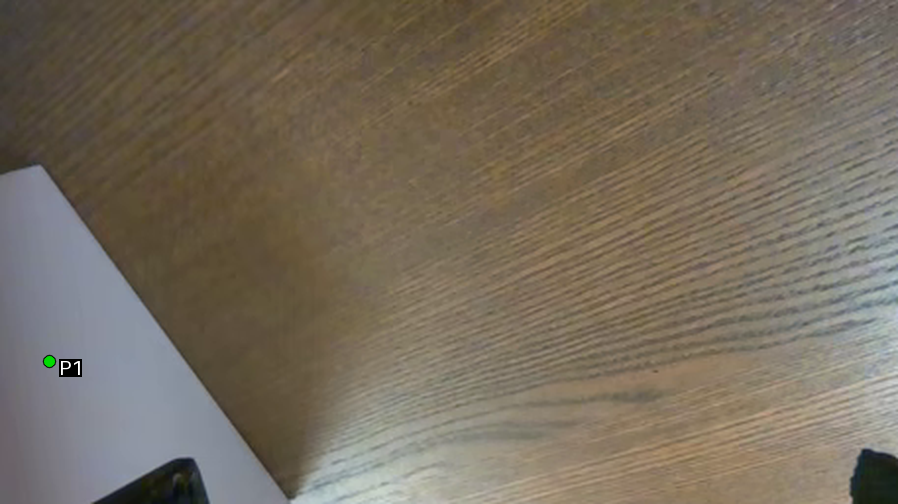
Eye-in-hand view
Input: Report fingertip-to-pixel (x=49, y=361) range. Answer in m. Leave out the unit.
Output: 0.227
